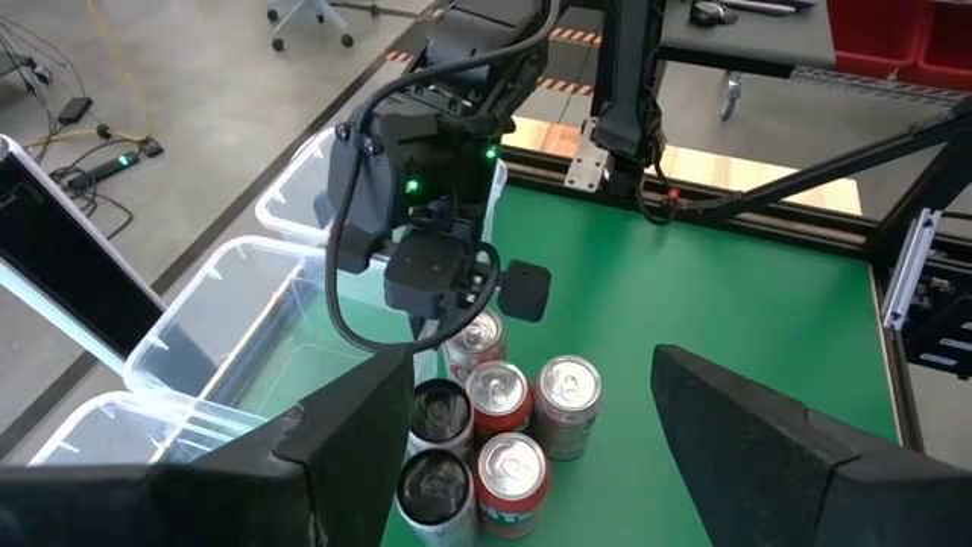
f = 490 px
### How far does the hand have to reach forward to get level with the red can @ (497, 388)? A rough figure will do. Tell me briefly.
11 inches in the pointing direction.

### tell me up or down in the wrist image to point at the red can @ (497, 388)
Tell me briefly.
Down, in the camera frame.

